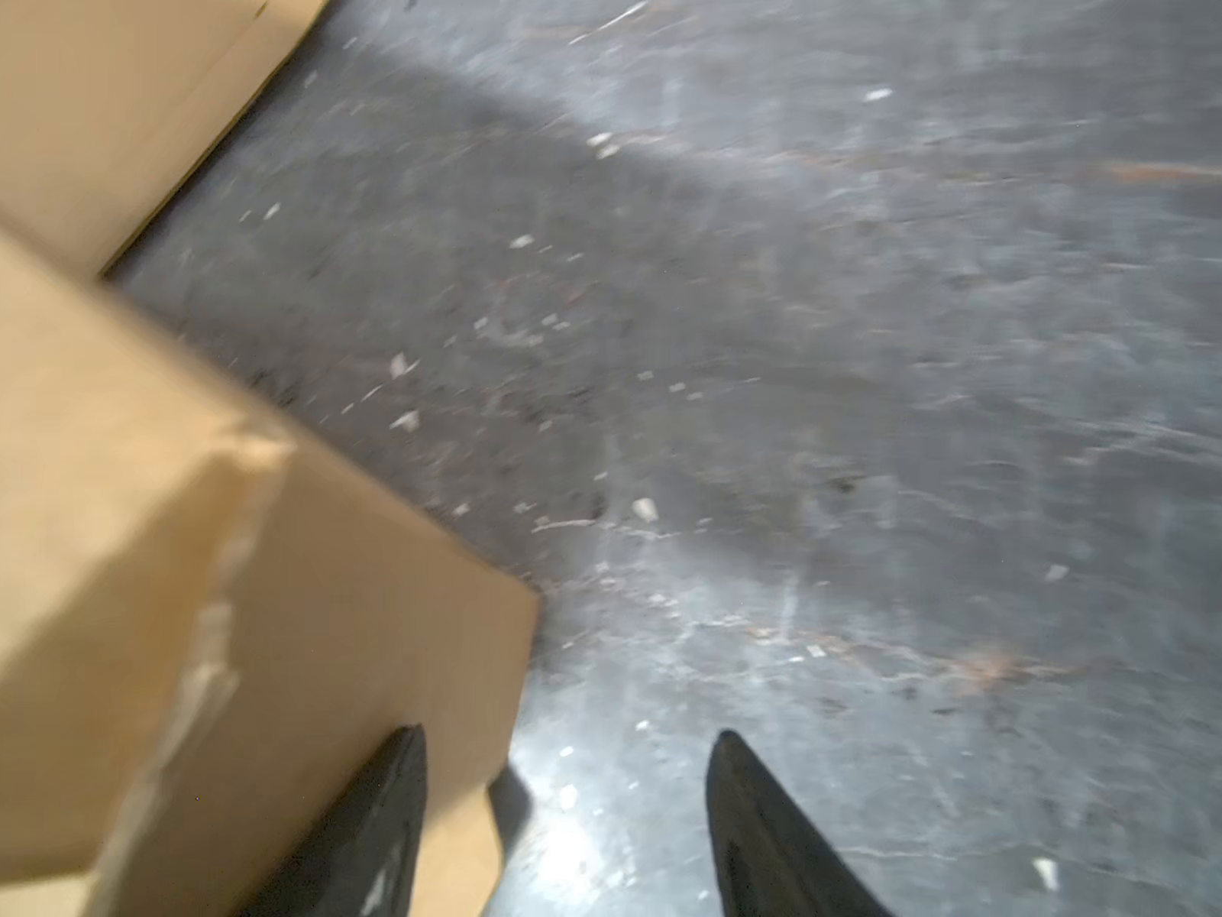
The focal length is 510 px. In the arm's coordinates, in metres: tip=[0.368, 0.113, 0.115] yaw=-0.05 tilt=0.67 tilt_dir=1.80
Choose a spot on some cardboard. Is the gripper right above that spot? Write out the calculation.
Cardboard: pixel (66, 106)
Going straight down, the gripper lands at: (619, 651)
Error right in the image ≈ -0.325 m
Error up in the image ≈ 0.283 m
Image right, in the arm's axes = (cos(yaw), sin(yaw)) = (cos(-0.05), sin(-0.05)) = (0.999, -0.050)
Image up, in the arm's axes = (-sin(yaw), cos(yaw)) = (0.050, 0.999)
Move = error right × image right + error up × image up = -0.325 × (0.999, -0.050) + 0.283 × (0.050, 0.999) = (-0.311, 0.299) m
Goal = tip + move = (0.368, 0.113) + (-0.311, 0.299) = (0.057, 0.412) m
Length of the move = √((-0.311)² + 0.299²) = 0.431 m
Lined up (within 0.02 m)? 0.431 ≥ 0.02, so no
